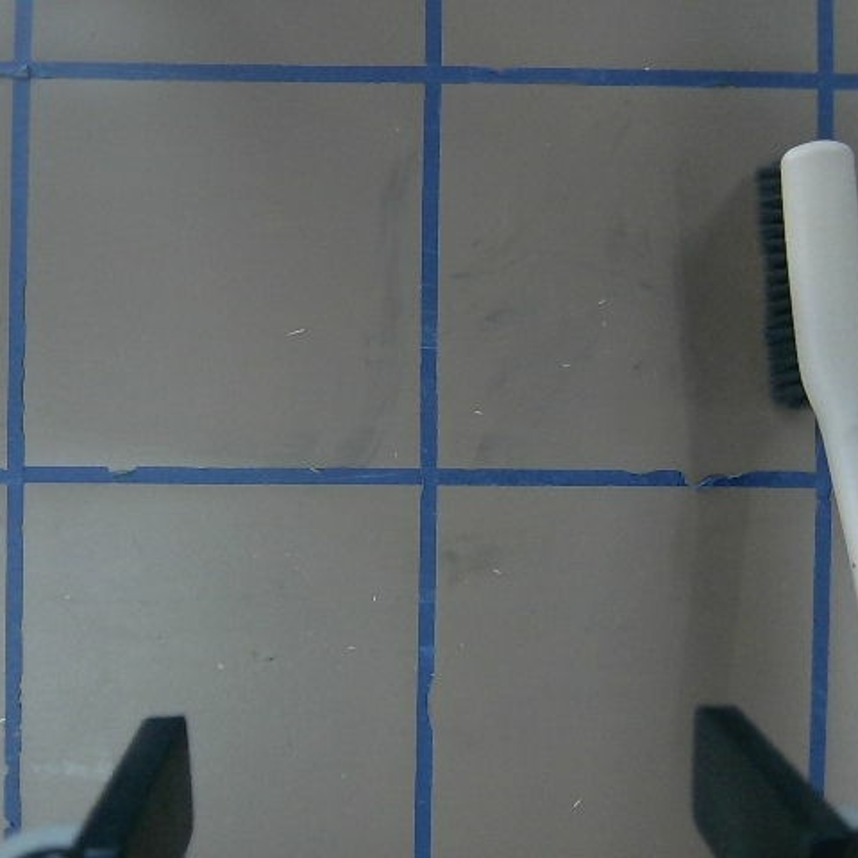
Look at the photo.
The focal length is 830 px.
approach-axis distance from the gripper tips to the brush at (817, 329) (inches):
11.6
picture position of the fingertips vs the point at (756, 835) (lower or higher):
higher
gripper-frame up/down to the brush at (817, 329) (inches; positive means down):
-3.2
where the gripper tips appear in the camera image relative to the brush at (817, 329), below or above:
below
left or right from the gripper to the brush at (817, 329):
right
